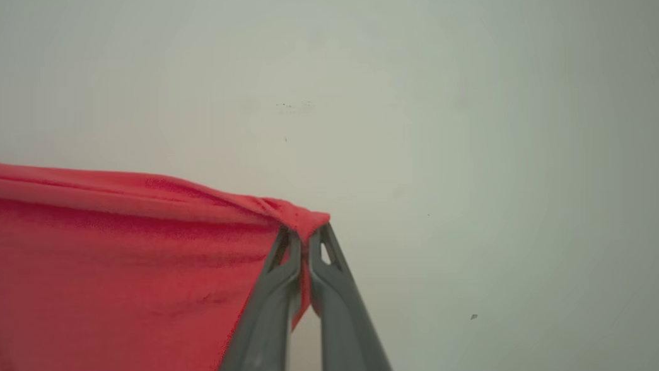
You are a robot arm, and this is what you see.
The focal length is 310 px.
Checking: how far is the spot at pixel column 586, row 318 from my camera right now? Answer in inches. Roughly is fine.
12 in
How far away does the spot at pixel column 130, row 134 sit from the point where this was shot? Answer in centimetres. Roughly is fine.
26 cm
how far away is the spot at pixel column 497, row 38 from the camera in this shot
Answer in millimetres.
307 mm
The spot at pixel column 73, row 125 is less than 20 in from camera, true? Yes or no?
Yes
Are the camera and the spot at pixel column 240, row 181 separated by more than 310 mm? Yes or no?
No
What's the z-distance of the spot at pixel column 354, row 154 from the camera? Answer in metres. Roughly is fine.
0.27 m
